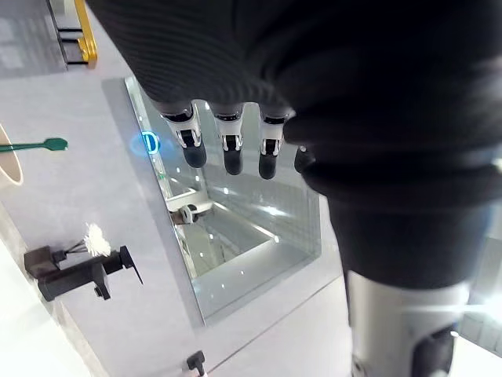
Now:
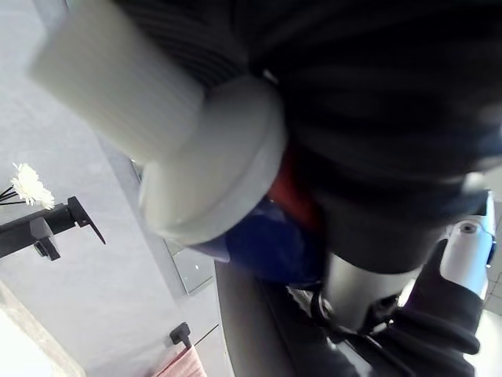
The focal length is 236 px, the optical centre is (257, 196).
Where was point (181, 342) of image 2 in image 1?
[196, 369]
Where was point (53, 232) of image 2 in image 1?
[107, 273]
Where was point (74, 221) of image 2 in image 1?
[122, 264]
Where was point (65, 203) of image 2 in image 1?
[118, 250]
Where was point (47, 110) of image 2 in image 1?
[112, 180]
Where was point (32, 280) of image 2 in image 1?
[86, 306]
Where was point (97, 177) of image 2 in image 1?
[142, 227]
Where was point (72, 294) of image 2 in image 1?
[113, 319]
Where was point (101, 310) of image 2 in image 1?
[133, 334]
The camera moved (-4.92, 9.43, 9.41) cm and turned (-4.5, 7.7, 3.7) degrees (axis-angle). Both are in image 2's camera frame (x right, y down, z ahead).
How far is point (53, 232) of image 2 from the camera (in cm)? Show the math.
In image 1: (107, 273)
Lens distortion: small
Corrected for the turn = (107, 273) rotated by (4.5, -7.7, -3.7) degrees = (68, 271)
Shift in y = 271 - 232 = 39 px
Pixels from centre = 271 - 196 = 75 px
Depth = (focal length * move down - pixels from centre * move ahead) / shift = (236 * 9.43 - 75 * 9.41) / 39 = (2225.48 - 705.75) / 39 = 1519.73 / 39 = 39.0 cm
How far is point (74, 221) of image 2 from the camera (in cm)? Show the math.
In image 1: (122, 264)
Lens distortion: small
Corrected for the turn = (122, 264) rotated by (4.5, -7.7, -3.7) degrees = (84, 260)
Shift in y = 260 - 221 = 39 px
Pixels from centre = 260 - 196 = 64 px
Depth = (focal length * move down - pixels from centre * move ahead) / shift = (236 * 9.43 - 64 * 9.41) / 39 = (2225.48 - 602.24) / 39 = 1623.24 / 39 = 41.6 cm
